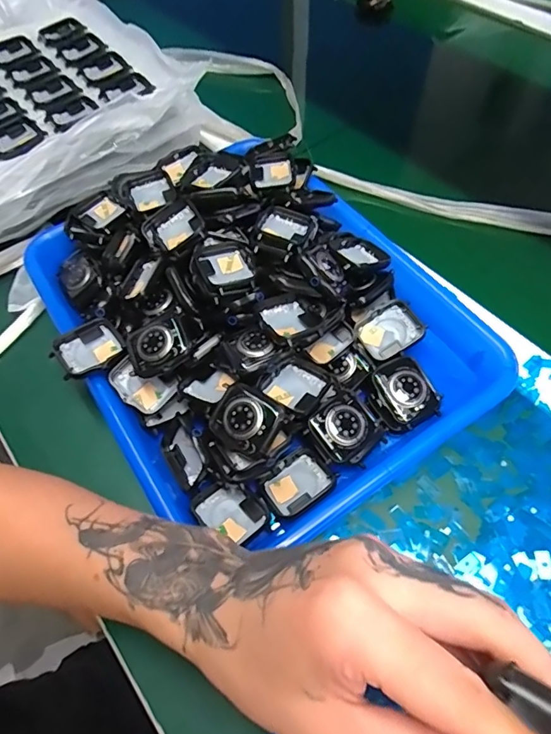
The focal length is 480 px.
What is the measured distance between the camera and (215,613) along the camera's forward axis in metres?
0.19

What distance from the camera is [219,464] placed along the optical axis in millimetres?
296

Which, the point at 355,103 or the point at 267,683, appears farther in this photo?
the point at 355,103

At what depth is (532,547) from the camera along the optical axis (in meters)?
0.28

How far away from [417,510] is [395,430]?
0.05 m

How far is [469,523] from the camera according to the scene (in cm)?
29.3

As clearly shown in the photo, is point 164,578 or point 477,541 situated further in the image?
point 477,541

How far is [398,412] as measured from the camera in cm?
30.8

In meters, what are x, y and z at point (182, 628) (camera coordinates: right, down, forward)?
(-0.038, 0.106, 0.194)

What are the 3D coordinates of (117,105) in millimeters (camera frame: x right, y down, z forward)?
(-133, -219, 401)

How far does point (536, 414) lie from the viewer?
1.070 feet

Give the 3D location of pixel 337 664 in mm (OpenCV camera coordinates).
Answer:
(19, 92, 148)

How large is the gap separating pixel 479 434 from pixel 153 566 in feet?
0.73

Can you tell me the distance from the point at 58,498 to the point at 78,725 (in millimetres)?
246

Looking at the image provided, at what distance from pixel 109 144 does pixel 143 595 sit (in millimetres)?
375

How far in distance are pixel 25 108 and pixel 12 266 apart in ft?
0.51

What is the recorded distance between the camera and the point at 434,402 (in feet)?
1.03

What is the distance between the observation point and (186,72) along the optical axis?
431mm

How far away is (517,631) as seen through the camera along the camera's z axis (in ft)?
0.52

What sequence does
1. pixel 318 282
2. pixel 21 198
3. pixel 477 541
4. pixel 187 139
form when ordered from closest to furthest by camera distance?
1. pixel 477 541
2. pixel 318 282
3. pixel 21 198
4. pixel 187 139

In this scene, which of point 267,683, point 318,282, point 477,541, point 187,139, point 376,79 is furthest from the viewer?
point 376,79

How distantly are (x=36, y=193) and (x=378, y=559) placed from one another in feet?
1.31

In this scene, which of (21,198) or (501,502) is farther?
(21,198)
